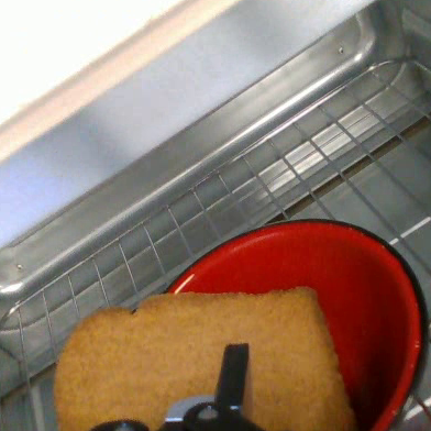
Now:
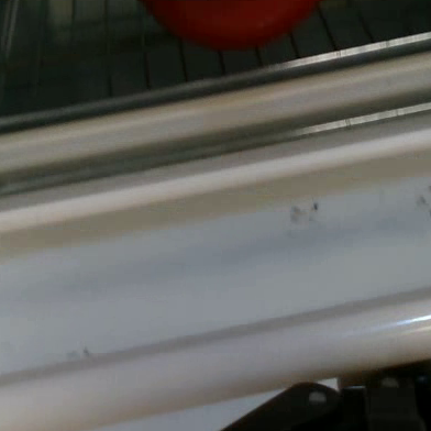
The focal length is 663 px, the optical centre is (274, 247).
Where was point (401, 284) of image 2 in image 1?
out of view
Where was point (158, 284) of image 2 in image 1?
out of view
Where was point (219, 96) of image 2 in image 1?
out of view
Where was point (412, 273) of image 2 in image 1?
out of view
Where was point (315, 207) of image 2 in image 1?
out of view
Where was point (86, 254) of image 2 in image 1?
out of view
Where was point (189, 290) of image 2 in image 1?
out of view
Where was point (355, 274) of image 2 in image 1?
out of view
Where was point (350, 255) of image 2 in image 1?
out of view
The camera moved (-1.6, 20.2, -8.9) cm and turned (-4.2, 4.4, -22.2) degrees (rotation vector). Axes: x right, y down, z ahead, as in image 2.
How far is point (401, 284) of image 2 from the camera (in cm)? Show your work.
Match in image 1: out of view, so can't triangulate
Depth ≈ 36.0 cm
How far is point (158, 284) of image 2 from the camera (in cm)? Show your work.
Match in image 1: out of view, so can't triangulate
Depth ≈ 37.9 cm
